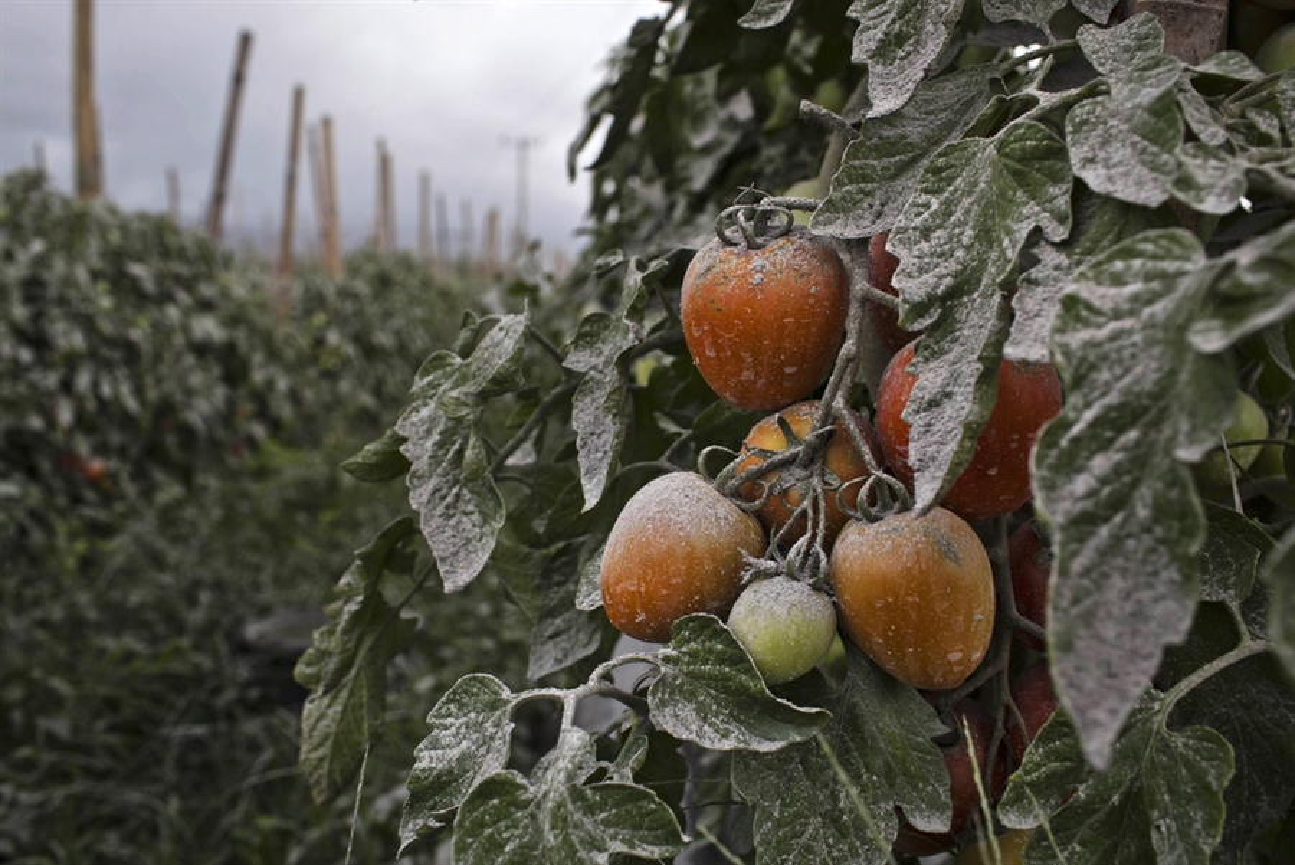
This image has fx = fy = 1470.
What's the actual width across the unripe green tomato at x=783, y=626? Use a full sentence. Width-wise, the unripe green tomato at x=783, y=626 comes in at 37 millimetres.
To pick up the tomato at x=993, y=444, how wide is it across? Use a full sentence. The span of the tomato at x=993, y=444 from edge to edge is 62 millimetres.
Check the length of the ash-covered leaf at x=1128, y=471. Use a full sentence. At its longest, the ash-covered leaf at x=1128, y=471 measures roughly 166 millimetres.
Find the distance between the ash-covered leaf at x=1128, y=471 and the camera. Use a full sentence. Relative to the camera, the ash-covered leaf at x=1128, y=471 sits at a depth of 458 millimetres.
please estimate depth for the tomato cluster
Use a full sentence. The estimated depth of the tomato cluster from the camera is 608 millimetres.
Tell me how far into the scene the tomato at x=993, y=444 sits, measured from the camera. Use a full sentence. From the lens, the tomato at x=993, y=444 is about 572 millimetres away.
